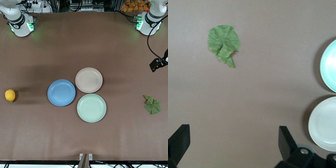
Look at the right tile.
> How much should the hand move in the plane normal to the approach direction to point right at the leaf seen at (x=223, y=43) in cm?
5.8 to the left, 14.0 up
